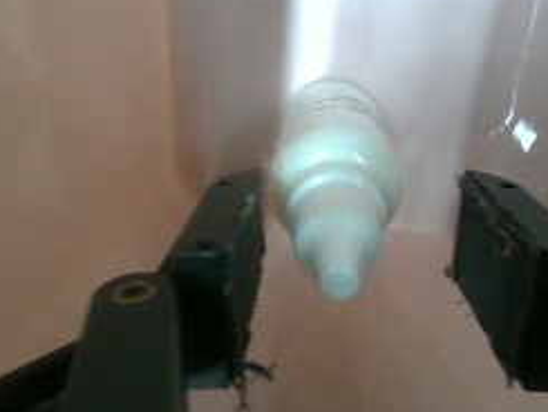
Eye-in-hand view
Query: What's the spatial distance between the point at 312,45 and the point at 361,66 in centimetres? Number only.
Result: 1.6
Query: Less than 10 centimetres between the lens and the point at 361,66? True or false?
Result: False.
Query: Distance of the point at 533,191 from the lens in centimetres? Number only.
Result: 15.2
Query: What's the range from the camera to the point at 202,307 in centimetres? Number only.
Result: 7.7
